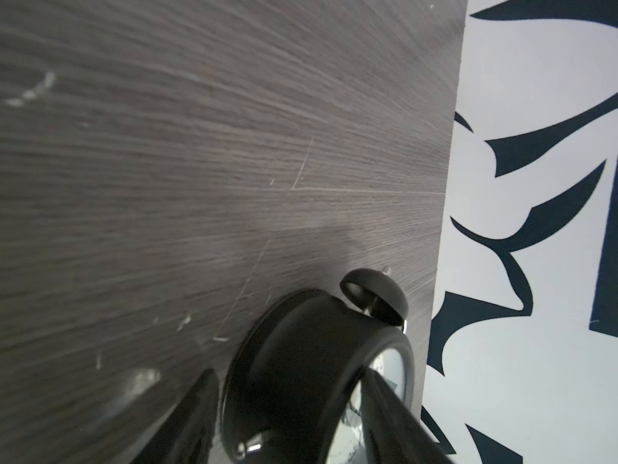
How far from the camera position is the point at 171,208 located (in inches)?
3.20

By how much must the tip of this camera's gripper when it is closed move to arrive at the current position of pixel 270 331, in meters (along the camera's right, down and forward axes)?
(-0.013, -0.011, 0.015)

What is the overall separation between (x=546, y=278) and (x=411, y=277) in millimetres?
201

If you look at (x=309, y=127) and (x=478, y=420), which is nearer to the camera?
(x=309, y=127)

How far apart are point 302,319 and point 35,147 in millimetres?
98

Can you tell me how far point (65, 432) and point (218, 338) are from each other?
0.153 ft

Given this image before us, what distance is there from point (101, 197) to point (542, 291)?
0.432m

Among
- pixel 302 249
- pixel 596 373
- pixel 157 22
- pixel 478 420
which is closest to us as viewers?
pixel 157 22

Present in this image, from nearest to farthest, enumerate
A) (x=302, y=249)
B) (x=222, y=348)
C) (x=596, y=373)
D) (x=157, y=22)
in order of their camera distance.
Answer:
(x=157, y=22)
(x=222, y=348)
(x=302, y=249)
(x=596, y=373)

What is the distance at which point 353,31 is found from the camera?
14.1cm

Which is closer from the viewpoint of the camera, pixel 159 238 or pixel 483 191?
pixel 159 238

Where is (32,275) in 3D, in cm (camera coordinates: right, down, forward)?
(-6.8, 1.0, 6.0)

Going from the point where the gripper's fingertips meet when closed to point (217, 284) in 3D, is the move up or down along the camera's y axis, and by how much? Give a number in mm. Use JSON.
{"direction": "up", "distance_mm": 33}

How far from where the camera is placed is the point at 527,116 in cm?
32.2

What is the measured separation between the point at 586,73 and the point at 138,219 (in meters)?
0.432

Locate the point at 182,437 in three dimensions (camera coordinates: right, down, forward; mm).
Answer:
(-33, 50, 66)

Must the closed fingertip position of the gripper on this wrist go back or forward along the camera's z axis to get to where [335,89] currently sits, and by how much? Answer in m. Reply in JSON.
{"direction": "forward", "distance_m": 0.039}

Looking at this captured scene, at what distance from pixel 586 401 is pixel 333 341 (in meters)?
0.397

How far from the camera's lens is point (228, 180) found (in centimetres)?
9.5

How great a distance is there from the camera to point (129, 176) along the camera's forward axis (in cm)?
7.2

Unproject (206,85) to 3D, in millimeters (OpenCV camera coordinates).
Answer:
(-34, -45, 85)

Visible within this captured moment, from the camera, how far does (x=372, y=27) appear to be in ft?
0.503

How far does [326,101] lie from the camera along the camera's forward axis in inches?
5.11

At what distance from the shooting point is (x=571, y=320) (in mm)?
314

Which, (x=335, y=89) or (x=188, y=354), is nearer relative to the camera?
(x=188, y=354)

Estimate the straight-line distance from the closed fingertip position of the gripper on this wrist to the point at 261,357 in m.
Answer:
0.019

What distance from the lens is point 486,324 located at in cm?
36.6
